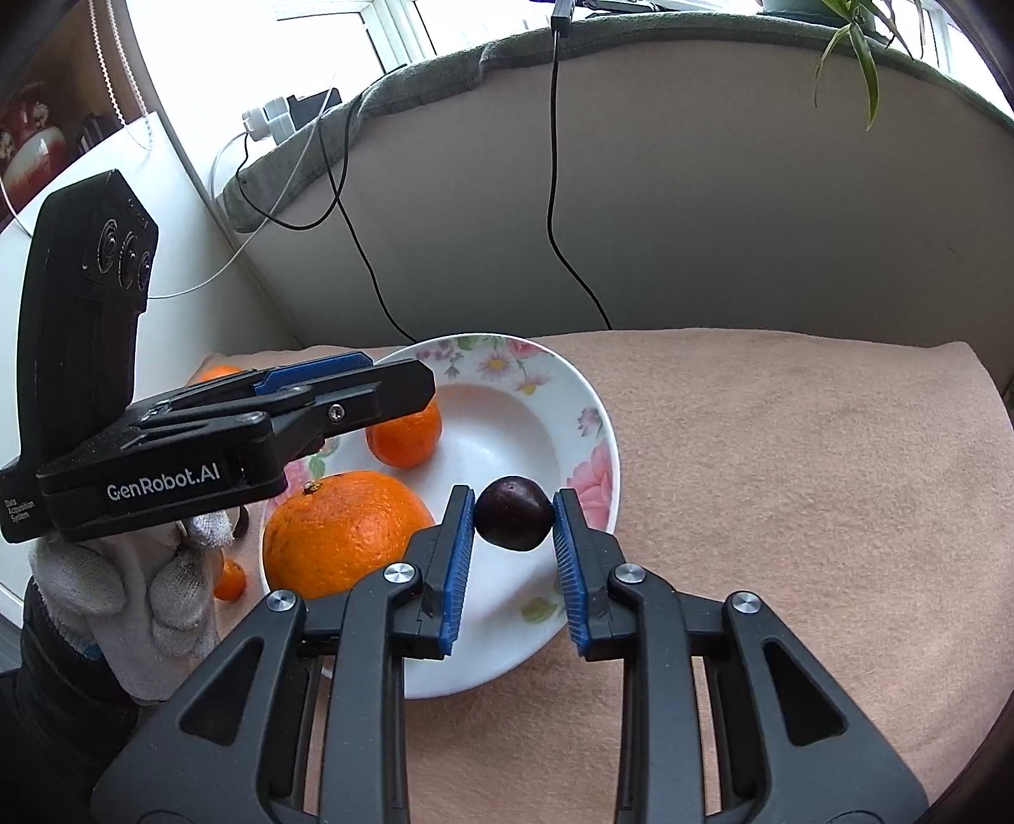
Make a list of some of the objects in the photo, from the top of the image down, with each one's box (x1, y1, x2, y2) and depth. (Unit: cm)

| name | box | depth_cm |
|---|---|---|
| white power adapter | [242, 98, 296, 145] | 31.2 |
| white floral plate | [272, 334, 620, 698] | 18.8 |
| small orange fruit | [262, 471, 434, 599] | 10.9 |
| small orange fruit | [213, 559, 247, 602] | 16.9 |

